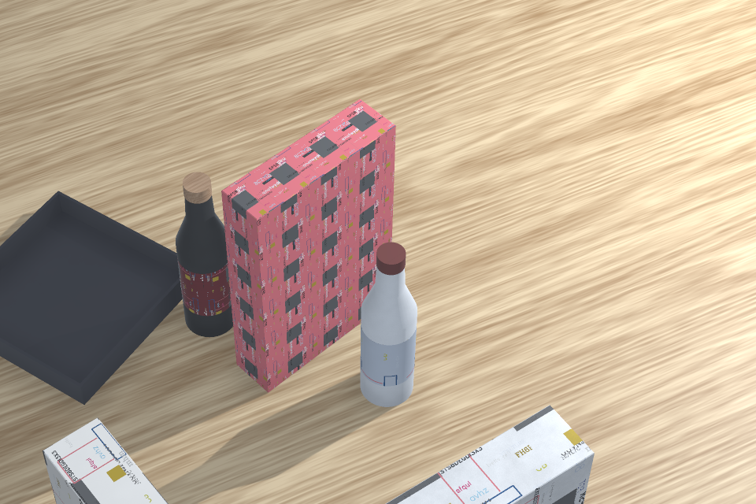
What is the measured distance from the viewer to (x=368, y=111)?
5.442 feet

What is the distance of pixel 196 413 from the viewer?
176.5 centimetres

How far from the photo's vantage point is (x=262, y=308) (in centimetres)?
166.7

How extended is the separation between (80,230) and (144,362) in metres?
0.218

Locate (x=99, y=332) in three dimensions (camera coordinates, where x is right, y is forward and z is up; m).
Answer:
(-0.321, 1.831, -0.093)

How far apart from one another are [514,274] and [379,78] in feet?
1.221

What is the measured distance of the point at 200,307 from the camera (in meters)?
1.792

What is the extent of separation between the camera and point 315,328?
1.777 meters

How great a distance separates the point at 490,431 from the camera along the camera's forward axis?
5.759 feet

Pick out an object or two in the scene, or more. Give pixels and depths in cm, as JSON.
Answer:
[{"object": "bottle", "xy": [203, 261], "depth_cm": 173.0}, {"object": "tray", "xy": [80, 294], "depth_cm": 186.7}]

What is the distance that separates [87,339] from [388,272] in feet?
1.345

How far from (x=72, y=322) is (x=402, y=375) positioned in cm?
39.7

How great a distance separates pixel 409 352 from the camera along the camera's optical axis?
5.620 ft

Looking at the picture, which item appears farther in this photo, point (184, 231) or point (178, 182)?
point (178, 182)

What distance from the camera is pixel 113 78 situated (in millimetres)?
2108

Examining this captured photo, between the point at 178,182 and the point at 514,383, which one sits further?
the point at 178,182

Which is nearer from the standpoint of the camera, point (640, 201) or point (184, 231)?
point (184, 231)

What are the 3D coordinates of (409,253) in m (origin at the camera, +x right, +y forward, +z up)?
(0.038, 1.919, -0.002)
